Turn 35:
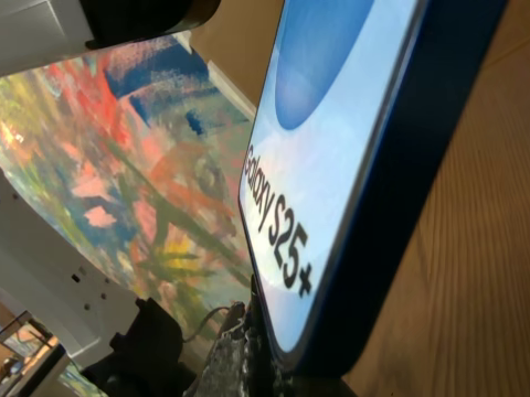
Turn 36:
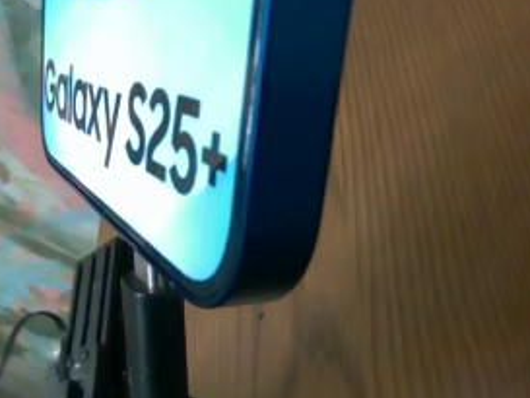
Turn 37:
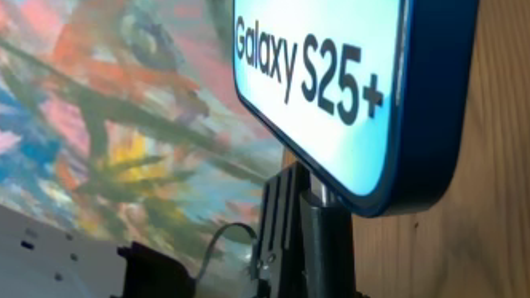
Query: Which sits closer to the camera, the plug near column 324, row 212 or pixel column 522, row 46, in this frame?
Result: the plug near column 324, row 212
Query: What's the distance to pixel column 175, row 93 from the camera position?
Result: 1047 mm
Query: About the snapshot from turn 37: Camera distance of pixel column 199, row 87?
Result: 1025 mm
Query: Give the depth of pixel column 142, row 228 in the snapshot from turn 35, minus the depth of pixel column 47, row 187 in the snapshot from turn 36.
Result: 216 mm
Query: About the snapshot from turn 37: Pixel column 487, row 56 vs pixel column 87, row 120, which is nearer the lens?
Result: pixel column 487, row 56
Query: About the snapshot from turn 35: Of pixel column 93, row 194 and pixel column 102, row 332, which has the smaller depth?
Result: pixel column 102, row 332
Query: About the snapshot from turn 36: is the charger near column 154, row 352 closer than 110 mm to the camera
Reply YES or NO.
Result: YES
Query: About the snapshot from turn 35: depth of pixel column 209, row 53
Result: 755 mm
